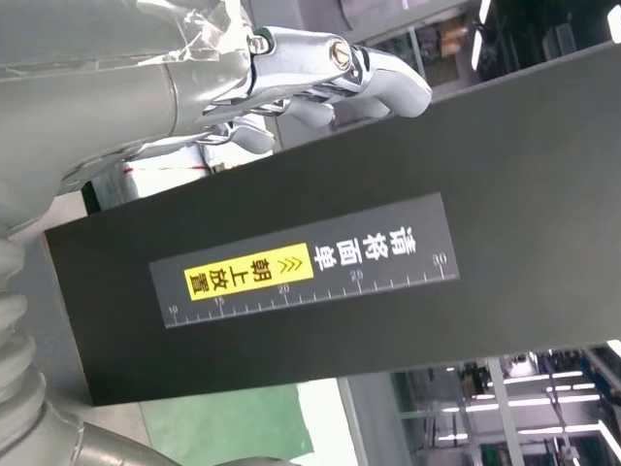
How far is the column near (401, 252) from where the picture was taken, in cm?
22.5 cm
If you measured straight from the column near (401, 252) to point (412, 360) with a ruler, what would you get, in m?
0.060 m
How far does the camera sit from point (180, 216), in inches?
10.6 in
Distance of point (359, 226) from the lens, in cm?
23.1 cm
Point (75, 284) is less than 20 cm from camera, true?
no
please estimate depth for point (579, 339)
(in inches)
8.0 in
